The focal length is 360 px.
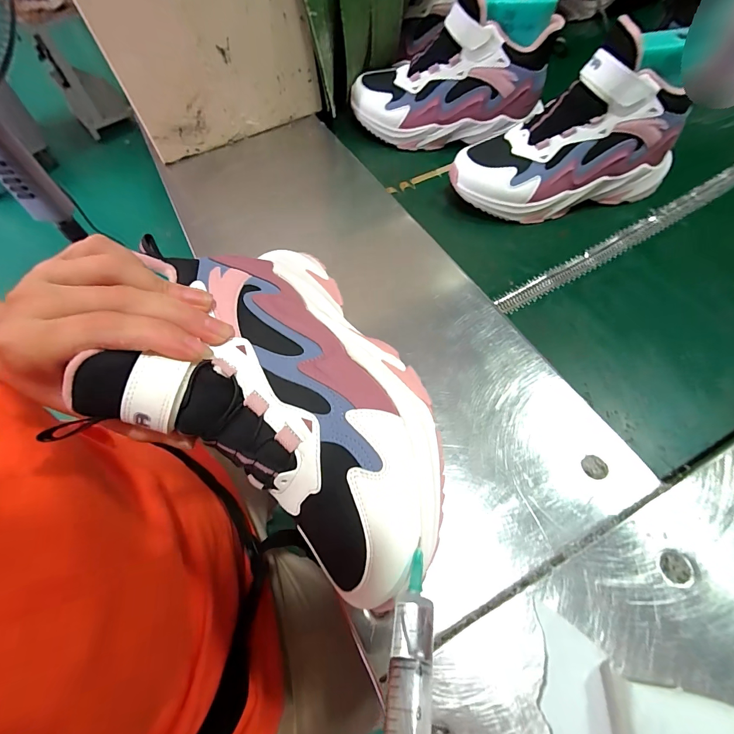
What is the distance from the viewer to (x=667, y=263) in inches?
15.99

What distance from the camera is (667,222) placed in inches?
17.13

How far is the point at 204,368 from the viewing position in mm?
191

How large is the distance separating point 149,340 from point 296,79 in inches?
19.48

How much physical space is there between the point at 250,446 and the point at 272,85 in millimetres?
515

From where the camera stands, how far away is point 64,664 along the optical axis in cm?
16.8

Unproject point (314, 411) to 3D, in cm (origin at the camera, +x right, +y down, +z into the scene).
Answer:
(-2.8, 2.5, 19.3)

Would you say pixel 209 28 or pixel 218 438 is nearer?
pixel 218 438

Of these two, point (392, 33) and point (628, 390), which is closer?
point (628, 390)

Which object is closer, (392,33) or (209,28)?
(209,28)

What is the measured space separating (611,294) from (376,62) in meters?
0.47

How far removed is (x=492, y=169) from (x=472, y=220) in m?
0.06

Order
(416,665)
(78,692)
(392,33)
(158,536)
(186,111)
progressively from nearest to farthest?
1. (416,665)
2. (78,692)
3. (158,536)
4. (186,111)
5. (392,33)

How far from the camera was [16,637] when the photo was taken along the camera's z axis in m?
0.16

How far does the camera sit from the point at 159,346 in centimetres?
17.8

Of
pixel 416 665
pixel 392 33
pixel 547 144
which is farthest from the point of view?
pixel 392 33

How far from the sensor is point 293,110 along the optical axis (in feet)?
1.71

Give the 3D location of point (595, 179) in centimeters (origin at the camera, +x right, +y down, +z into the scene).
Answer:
(26.3, -21.4, 42.0)

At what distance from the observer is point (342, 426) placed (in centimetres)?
19.0

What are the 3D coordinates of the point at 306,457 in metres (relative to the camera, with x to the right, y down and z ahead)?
(-0.032, 0.049, 0.191)

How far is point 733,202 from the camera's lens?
1.450 feet

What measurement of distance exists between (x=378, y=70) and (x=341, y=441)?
578 millimetres

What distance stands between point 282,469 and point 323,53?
0.53 m
